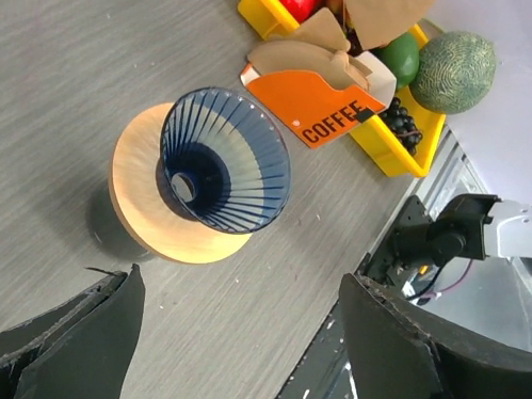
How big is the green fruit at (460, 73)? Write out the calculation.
Real span ≈ 10.7 cm
Edges: (420, 62), (491, 83)
Span in pixels = √((491 - 420)² + (83 - 62)²) = 74 px
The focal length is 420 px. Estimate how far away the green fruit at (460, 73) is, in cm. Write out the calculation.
Distance = focal length · real span / span in pixels = 420 · 10.7 / 74 = 60.7 cm
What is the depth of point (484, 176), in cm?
83.8
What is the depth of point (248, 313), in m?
0.48
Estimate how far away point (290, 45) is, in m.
0.49
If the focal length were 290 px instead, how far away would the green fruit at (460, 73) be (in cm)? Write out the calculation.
Distance = focal length · real span / span in pixels = 290 · 10.7 / 74 = 41.9 cm
